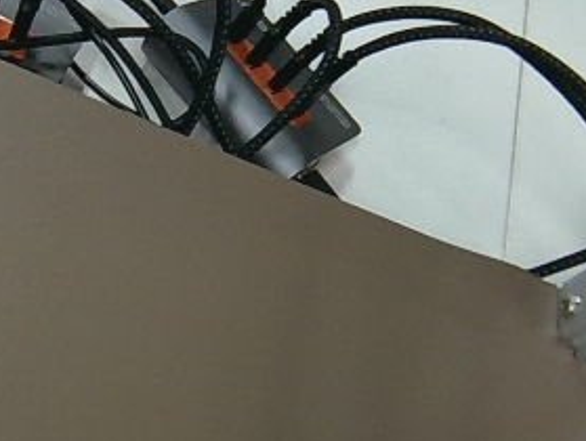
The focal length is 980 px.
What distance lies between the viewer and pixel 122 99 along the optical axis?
0.44 meters

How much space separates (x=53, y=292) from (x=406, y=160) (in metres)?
0.25

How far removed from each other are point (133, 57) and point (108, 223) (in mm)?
121

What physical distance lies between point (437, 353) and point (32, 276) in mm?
153

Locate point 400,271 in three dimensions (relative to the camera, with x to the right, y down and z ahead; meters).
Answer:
(0.040, 0.020, 0.379)

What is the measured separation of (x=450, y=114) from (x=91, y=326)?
28.8 cm

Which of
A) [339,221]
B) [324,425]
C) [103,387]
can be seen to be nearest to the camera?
[103,387]

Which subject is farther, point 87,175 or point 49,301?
point 87,175

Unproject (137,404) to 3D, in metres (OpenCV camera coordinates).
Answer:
(-0.050, 0.059, 0.309)

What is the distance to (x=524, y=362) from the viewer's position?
38.5 centimetres

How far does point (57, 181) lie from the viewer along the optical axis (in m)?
0.33

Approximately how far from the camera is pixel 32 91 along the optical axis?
0.35 m

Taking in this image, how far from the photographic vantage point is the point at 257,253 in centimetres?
35.6

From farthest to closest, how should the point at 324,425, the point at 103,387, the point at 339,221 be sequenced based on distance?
the point at 339,221 → the point at 324,425 → the point at 103,387

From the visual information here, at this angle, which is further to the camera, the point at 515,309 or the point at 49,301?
the point at 515,309

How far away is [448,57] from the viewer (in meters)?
0.56

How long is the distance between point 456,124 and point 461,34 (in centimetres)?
12.6

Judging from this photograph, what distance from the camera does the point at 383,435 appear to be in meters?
0.34

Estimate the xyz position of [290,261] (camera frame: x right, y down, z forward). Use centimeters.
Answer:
(-0.1, 1.5, 36.1)

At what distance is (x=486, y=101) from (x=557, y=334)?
197mm

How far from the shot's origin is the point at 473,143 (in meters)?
0.54

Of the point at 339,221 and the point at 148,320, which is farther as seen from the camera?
the point at 339,221

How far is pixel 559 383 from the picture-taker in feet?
1.27
